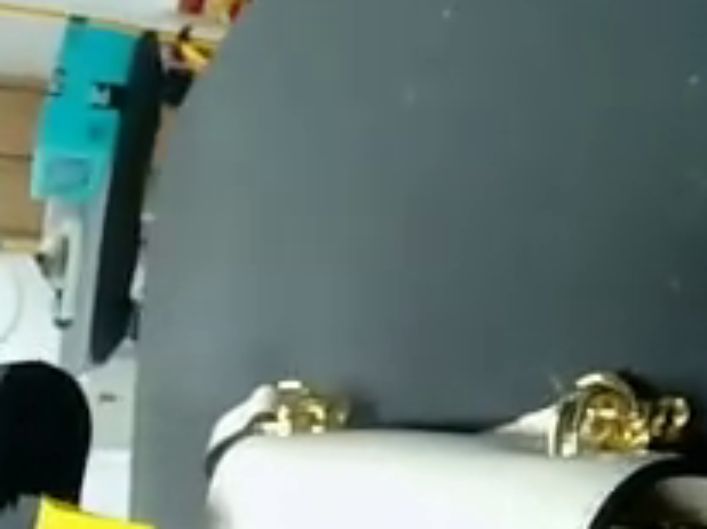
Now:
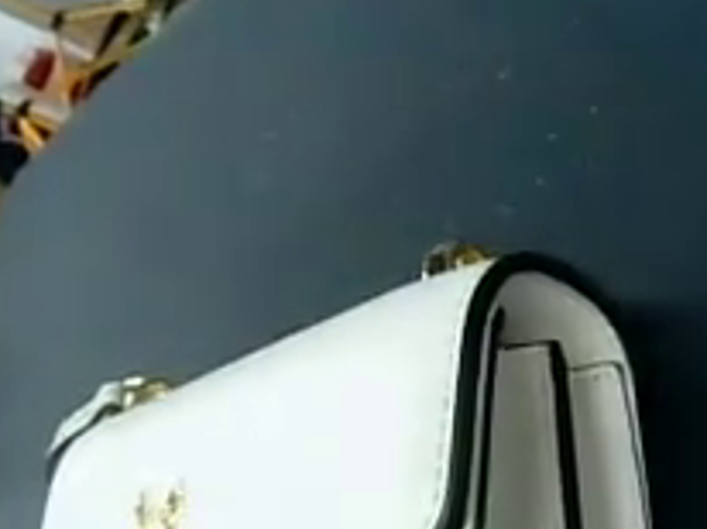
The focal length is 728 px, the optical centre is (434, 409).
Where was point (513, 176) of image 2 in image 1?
out of view
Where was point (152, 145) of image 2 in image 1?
[315, 51]
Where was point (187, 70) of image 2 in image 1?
out of view
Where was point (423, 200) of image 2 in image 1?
[624, 77]
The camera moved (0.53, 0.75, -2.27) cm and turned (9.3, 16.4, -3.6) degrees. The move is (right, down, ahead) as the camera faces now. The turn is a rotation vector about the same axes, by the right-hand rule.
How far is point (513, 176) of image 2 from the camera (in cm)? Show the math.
Match in image 1: out of view, so can't triangulate
Depth ≈ 19.8 cm
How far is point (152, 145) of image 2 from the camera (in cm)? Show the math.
Match in image 1: (315, 51)
Lens distortion: too large to triangulate
Depth ≈ 39.3 cm
